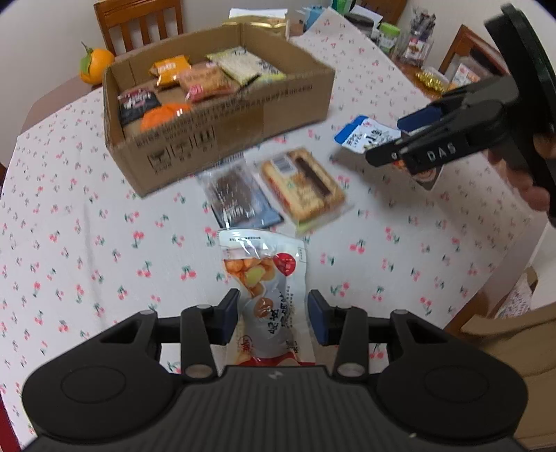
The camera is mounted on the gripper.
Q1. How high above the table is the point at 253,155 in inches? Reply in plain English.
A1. It's 0.0 in up.

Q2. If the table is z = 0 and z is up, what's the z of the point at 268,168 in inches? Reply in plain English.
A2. Its height is 0.7 in.

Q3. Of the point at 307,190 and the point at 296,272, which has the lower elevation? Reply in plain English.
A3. The point at 307,190 is lower.

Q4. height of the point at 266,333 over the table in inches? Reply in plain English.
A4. Its height is 2.4 in.

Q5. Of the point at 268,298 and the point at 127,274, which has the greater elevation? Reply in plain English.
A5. It's the point at 268,298.

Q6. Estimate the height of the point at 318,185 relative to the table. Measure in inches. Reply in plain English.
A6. Its height is 0.7 in.

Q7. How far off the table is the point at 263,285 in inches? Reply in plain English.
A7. Its height is 2.4 in.

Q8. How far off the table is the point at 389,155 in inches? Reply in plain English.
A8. Its height is 3.1 in.

